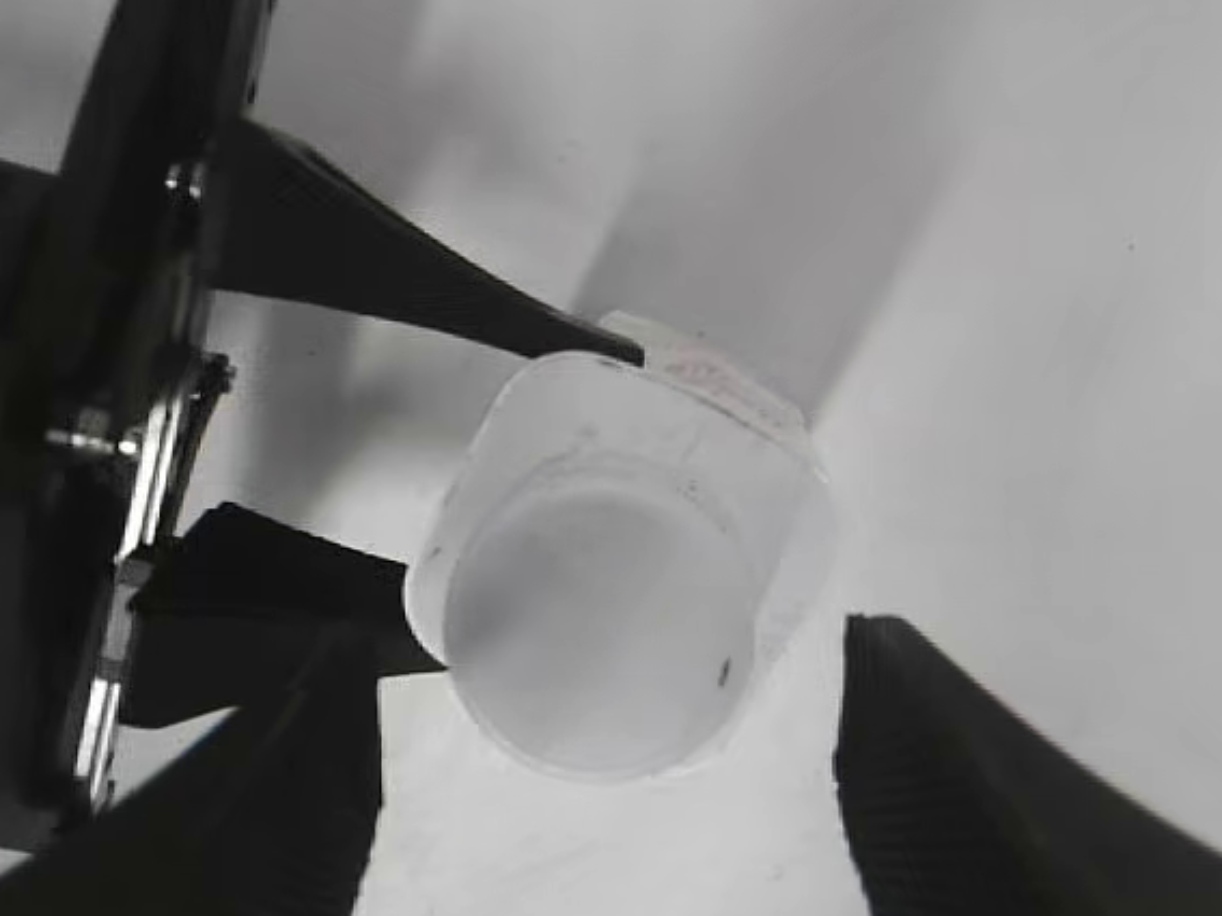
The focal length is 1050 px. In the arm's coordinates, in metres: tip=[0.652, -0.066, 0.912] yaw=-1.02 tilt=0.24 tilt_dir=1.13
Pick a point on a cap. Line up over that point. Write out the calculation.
Cap: at (593, 623)
Spot straight below the gripper: (620, 663)
Offset right in the picture ≈ -0.004 m
Offset up in the picture ≈ 0.006 m
Picture right, in the arm's axes = (cos(yaw), sin(yaw)) = (cos(-1.02), sin(-1.02)) = (0.523, -0.852)
Picture up, in the arm's axes = (-sin(yaw), cos(yaw)) = (0.852, 0.523)
Move = offset right * picture right + offset up * picture up = -0.004 * (0.523, -0.852) + 0.006 * (0.852, 0.523) = (0.003, 0.007) m
Target = tip + move = (0.652, -0.066) + (0.003, 0.007) = (0.655, -0.059) m
Distance to move = sqrt(0.003^2 + 0.007^2) = 0.008 m
Lined up to begin with (within 0.02 m)? 0.008 < 0.02, so yes
